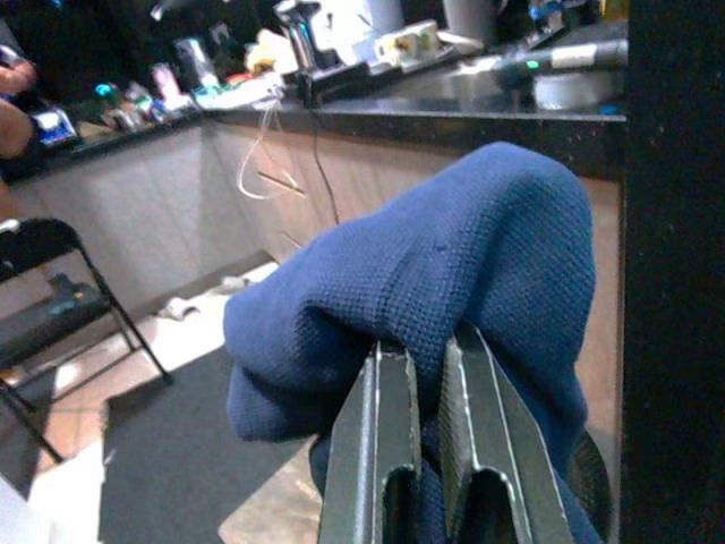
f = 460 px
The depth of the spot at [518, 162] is 102 mm.
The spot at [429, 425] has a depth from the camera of 91 mm.
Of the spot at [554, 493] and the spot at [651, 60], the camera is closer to the spot at [554, 493].
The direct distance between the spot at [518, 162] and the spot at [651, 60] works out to 308 mm.
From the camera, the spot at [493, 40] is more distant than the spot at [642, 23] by 713 mm.
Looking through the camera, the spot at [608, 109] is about 413 mm away.
